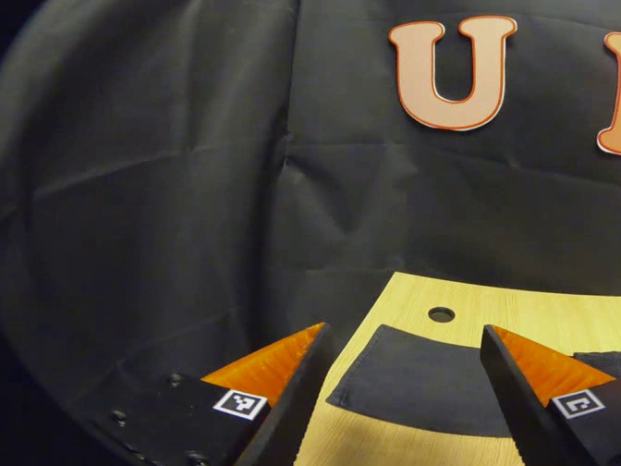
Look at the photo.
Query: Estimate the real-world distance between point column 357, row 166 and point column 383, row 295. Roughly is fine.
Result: Straight line: 14 inches.
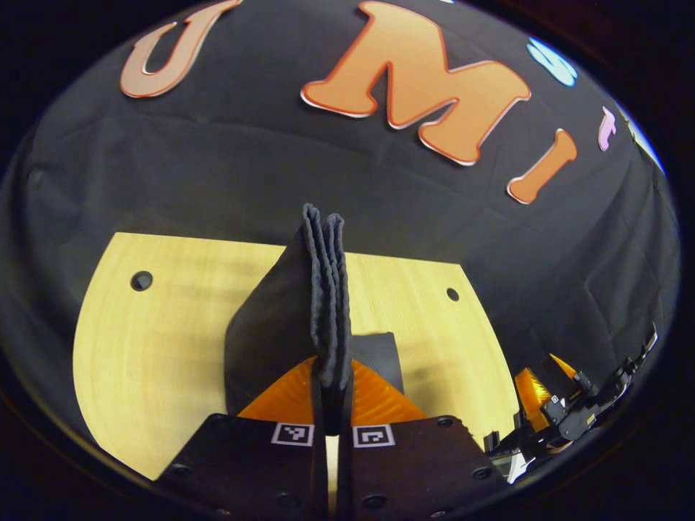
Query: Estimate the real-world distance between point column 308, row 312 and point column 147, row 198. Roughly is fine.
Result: Straight line: 20 inches.
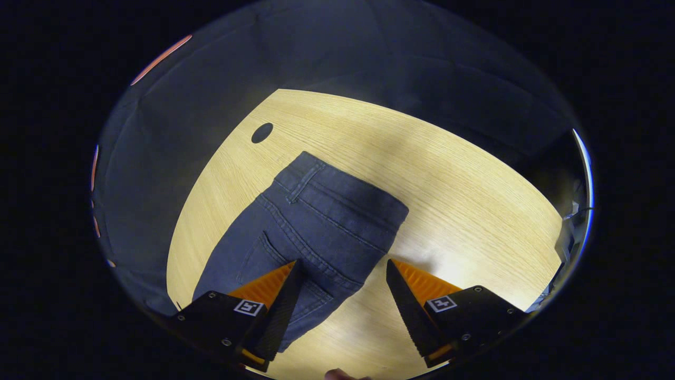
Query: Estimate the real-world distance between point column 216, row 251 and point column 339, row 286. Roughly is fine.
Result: Straight line: 8 inches.
